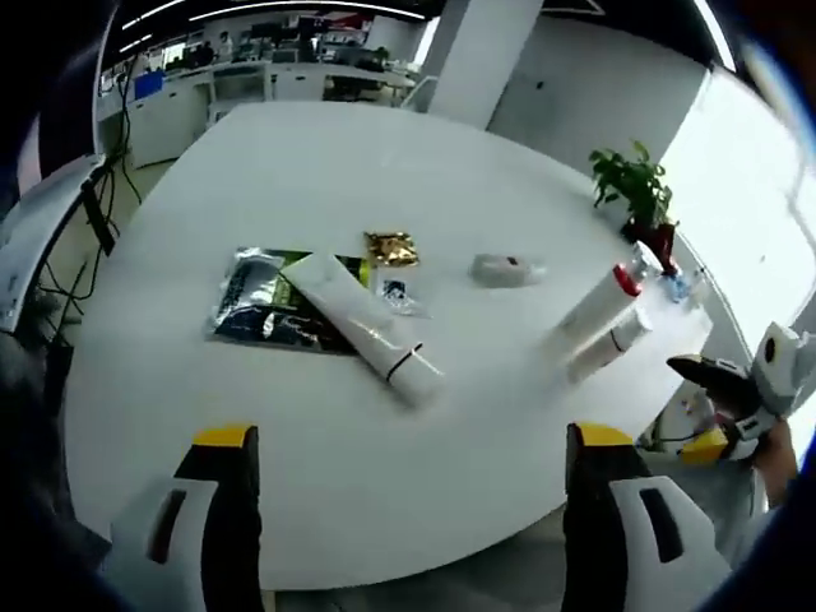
### How wide do my fingers need to spread to hold the gold wrapper @ x=392, y=249 in m?
0.061

### please estimate depth for the white Revitalift tube @ x=361, y=318
In m, please.
0.235

### At what distance from the camera does the gold wrapper @ x=392, y=249 appear in m?
0.330

